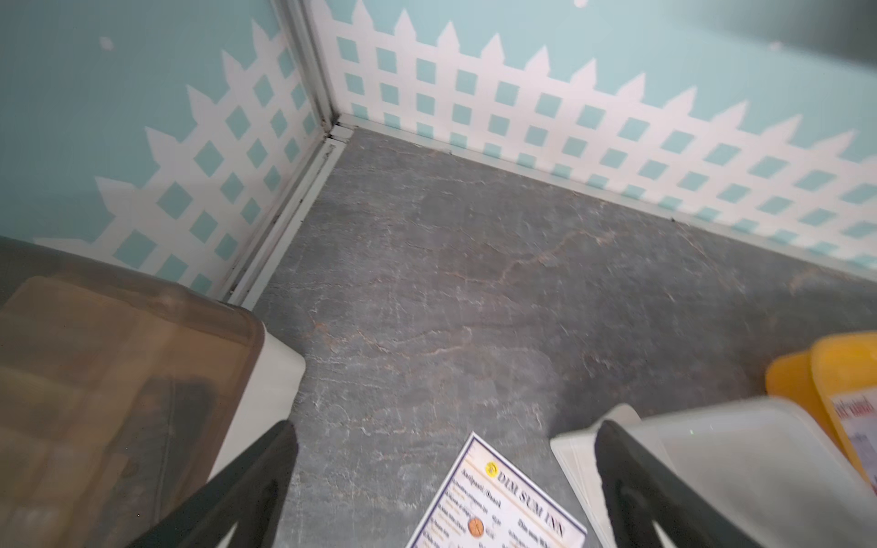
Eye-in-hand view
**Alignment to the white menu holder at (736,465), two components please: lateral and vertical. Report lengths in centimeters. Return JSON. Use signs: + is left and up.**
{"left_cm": -18.3, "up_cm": -10.2}

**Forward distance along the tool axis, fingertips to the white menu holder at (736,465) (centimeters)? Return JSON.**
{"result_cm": 5.5}

